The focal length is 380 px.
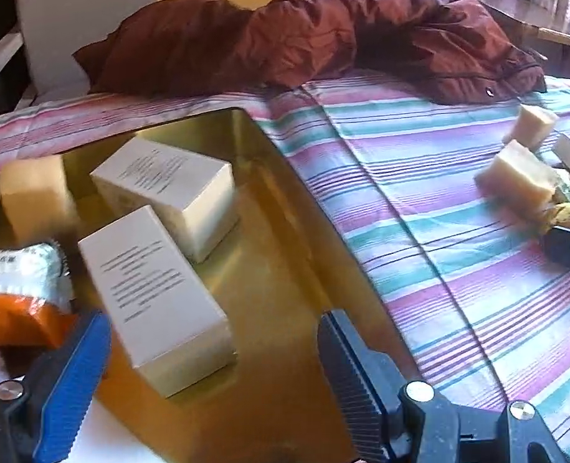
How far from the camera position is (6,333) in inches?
6.81

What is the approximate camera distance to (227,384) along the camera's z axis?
207 mm

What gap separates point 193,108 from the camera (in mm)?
388

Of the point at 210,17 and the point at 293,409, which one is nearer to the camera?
the point at 293,409

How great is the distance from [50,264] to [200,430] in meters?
0.133

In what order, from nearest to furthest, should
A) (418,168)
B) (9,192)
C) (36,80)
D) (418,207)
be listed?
(9,192)
(418,207)
(418,168)
(36,80)

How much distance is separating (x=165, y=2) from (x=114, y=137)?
301 mm

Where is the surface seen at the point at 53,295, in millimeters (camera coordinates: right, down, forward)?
(-133, 40, 193)

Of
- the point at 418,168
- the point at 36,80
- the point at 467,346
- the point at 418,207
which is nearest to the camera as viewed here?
the point at 467,346

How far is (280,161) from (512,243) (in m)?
0.211

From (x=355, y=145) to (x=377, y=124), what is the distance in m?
0.055

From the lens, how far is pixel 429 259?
27.0 cm

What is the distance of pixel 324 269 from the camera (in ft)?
0.775

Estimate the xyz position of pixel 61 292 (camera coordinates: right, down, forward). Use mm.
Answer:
(-132, 39, 200)

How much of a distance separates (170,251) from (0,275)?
0.103 m

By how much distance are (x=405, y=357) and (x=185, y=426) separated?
12.1 cm

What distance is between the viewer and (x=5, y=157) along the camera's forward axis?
0.336 meters

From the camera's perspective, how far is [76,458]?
0.439ft

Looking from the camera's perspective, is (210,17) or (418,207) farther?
(210,17)

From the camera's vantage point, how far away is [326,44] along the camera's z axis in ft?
1.308

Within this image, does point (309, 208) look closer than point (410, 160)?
Yes

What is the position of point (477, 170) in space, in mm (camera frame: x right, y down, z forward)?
(199, -58, 354)

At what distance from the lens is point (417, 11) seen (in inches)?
17.21
